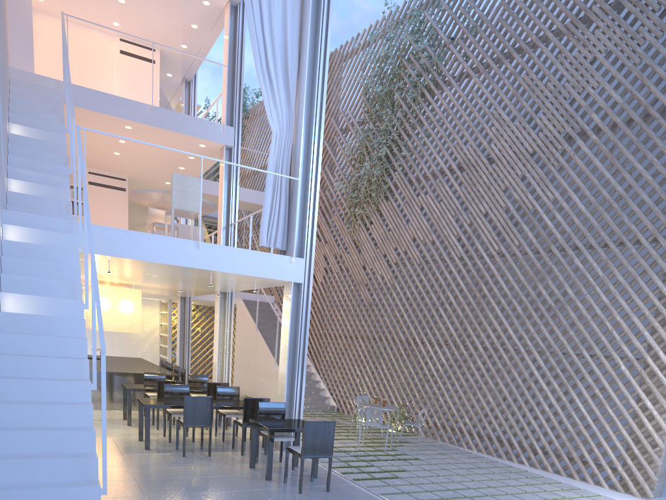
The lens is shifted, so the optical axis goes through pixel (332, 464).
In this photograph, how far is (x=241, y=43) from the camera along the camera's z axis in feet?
16.2

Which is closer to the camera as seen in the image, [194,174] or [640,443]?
[640,443]

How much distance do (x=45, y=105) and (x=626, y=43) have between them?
4.20m

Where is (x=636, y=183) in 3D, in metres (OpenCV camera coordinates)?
(2.00, -1.86, 3.53)

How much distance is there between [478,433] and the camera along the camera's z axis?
4829mm

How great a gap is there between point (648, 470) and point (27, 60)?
5839mm

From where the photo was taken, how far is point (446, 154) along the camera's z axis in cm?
487

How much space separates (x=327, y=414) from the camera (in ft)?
20.4

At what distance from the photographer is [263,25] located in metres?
3.43

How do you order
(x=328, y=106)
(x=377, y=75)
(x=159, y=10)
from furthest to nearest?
(x=328, y=106) → (x=377, y=75) → (x=159, y=10)

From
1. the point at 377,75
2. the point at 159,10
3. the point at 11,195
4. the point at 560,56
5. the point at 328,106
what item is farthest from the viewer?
the point at 328,106

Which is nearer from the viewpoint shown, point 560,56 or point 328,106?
point 560,56

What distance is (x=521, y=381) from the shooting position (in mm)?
4356

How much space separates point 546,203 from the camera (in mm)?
4081

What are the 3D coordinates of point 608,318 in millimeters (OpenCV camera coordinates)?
(1952, -1039, 3793)

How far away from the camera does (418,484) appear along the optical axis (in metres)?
3.47

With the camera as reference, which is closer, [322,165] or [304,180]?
[304,180]

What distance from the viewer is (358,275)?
6049 millimetres

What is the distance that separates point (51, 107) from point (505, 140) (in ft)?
11.7

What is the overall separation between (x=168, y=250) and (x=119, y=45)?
3.95m

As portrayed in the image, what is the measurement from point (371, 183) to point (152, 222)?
8.61ft

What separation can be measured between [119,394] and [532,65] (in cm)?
450

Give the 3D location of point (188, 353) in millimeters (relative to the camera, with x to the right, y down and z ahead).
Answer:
(-1937, -1507, 7195)
